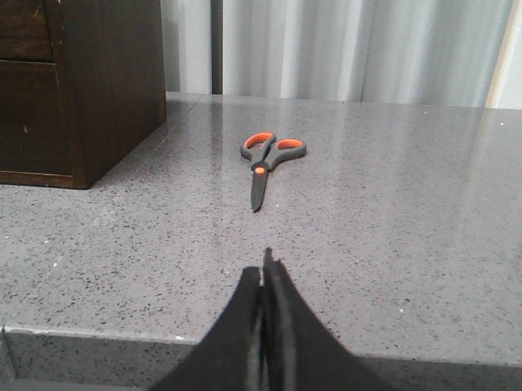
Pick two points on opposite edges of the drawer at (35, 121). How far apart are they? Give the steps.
Real size ≈ 9.9 cm
Edge pixels: (35, 63), (35, 172)
Size in the image = 172 - 63 = 109 px
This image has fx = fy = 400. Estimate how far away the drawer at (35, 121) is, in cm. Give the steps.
Distance = focal length * real size / size in the image = 400 * 9.9 / 109 = 36.3 cm
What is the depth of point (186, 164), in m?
0.45
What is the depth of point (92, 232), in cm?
31.0
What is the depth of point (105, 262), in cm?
27.6
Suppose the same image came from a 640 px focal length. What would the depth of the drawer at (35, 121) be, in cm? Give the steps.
Distance = focal length * real size / size in the image = 640 * 9.9 / 109 = 58.1 cm
